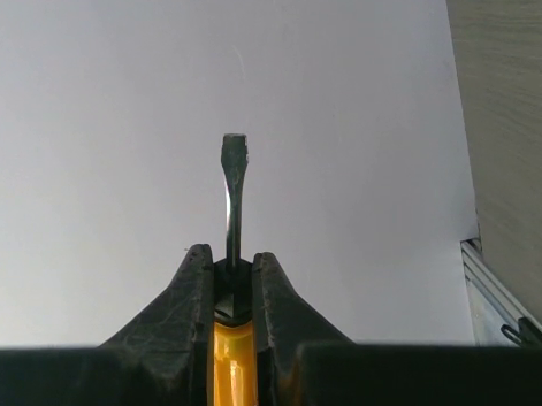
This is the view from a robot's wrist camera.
[request] how far is the black blade at [233, 158] from the spot at pixel [311, 43] in real life
[reply] roughly 68.5 centimeters
[request] I'd like the distance from the camera to the spot at pixel [228, 282].
[reply] It's roughly 12.8 centimeters from the lens.
[request] Does the black blade at [233, 158] appear closer to the camera than the spot at pixel [444, 249] in this picture?
[reply] Yes
[request] Using depth, how far is the spot at pixel [487, 89] from the spot at pixel [404, 135]?
[reply] Looks like 20.7 centimeters.
[request] The spot at pixel [487, 89] closer than the spot at pixel [259, 309]?
[reply] No
[request] Estimate depth: the spot at pixel [415, 242].
[reply] Looks like 91.4 centimeters.
[request] Depth to the spot at pixel [404, 135], please.
[reply] Estimated at 83.4 centimeters.
[request] please estimate depth for the spot at pixel [311, 43]
[reply] 76.6 centimeters or so.
